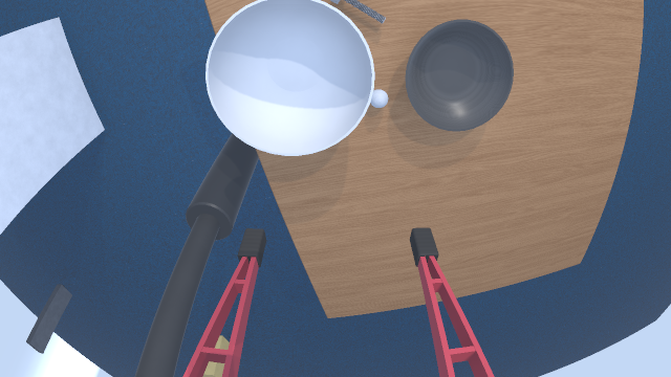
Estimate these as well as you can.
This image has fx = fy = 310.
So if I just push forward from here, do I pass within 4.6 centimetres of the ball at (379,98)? no
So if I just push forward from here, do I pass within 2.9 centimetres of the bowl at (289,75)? no
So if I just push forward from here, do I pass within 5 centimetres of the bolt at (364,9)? no
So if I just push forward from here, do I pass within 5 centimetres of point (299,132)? no
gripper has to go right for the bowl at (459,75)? yes
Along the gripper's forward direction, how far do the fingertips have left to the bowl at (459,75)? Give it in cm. 30.5 centimetres
